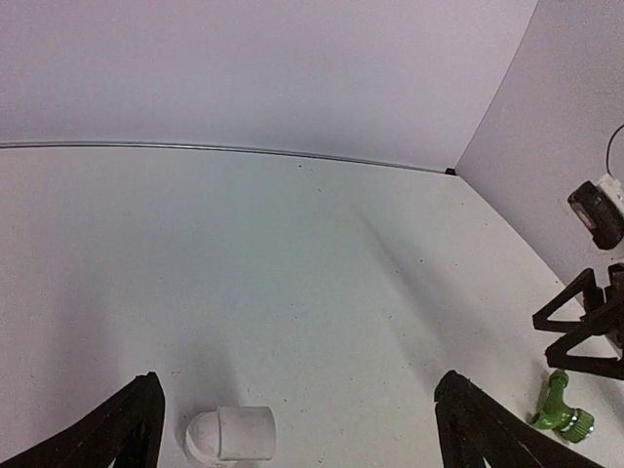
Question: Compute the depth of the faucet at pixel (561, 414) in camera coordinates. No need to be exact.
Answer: 25 centimetres

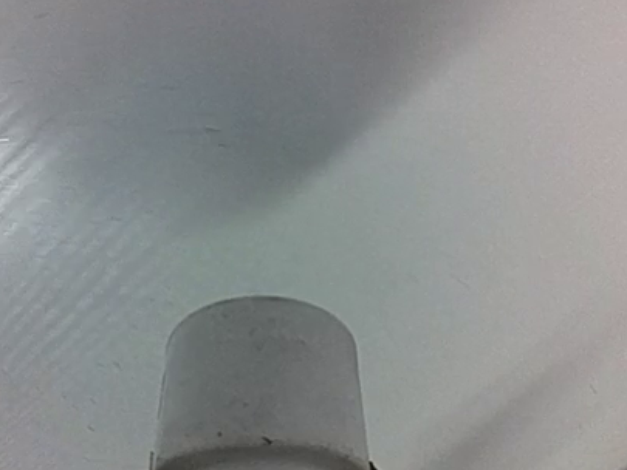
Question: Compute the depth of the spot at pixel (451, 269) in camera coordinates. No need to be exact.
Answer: 20 centimetres

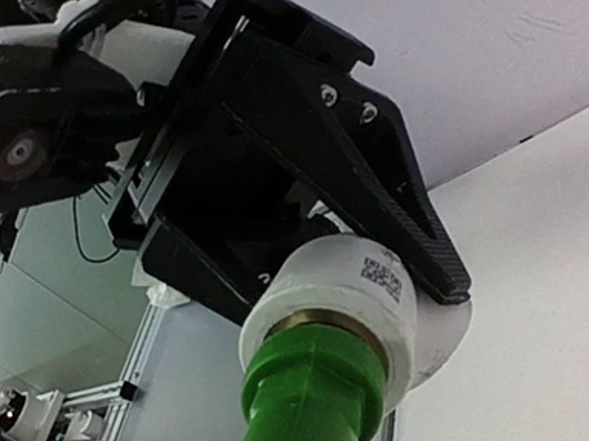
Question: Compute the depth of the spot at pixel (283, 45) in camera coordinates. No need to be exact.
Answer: 15 centimetres

